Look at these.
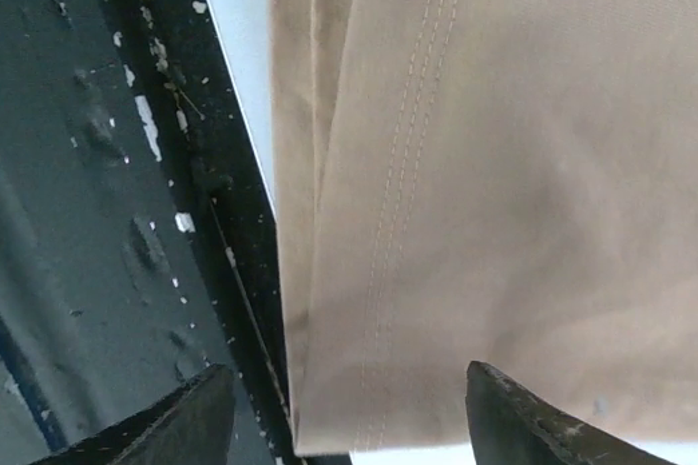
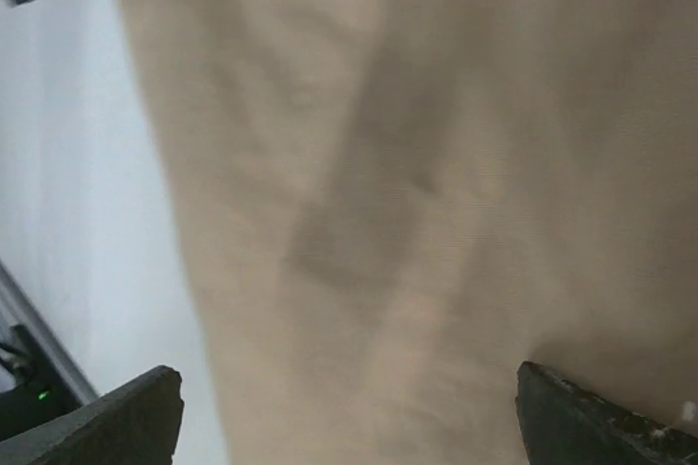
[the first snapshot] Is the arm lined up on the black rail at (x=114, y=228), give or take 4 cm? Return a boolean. false
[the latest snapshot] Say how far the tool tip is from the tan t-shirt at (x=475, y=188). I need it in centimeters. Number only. 5.9
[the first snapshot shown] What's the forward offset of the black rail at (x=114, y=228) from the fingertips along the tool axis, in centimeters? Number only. 2.8
